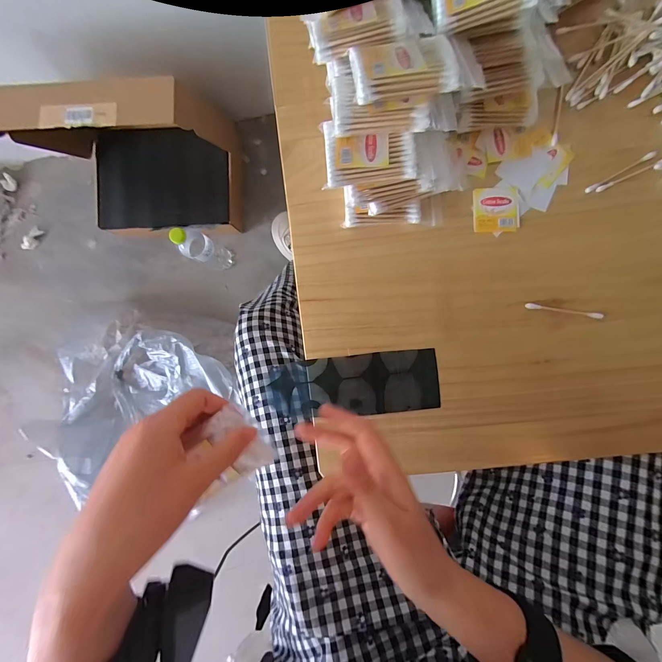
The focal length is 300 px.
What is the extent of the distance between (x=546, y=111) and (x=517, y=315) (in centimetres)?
19.9

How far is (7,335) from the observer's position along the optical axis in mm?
868

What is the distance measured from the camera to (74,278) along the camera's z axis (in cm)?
86.7

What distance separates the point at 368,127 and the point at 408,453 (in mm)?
292

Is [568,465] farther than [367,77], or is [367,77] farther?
[568,465]

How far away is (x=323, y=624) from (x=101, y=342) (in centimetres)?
76.4

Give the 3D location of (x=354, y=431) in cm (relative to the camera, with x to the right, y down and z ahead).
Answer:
(2.0, 8.6, 25.8)

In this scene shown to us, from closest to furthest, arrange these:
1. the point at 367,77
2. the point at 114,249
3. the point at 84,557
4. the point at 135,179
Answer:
the point at 84,557 → the point at 367,77 → the point at 135,179 → the point at 114,249

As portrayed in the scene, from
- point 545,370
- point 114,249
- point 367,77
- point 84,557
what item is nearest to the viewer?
point 84,557

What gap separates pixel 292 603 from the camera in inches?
11.58

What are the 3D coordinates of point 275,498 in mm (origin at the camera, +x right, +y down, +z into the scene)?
(-59, 178, 321)

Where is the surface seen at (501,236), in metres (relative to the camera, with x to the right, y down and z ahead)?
(0.167, -0.093, 0.298)

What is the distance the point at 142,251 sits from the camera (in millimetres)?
851

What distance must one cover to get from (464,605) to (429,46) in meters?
0.394

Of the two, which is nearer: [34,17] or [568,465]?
[568,465]

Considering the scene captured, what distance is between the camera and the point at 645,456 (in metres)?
0.310

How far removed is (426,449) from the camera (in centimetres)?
30.5

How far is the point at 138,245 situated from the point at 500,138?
895 mm

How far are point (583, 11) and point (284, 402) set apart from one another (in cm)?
49.7

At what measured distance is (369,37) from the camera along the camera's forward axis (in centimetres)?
23.1

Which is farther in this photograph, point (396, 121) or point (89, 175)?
point (89, 175)

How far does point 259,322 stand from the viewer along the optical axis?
36.4cm

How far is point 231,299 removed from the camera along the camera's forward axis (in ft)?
2.828
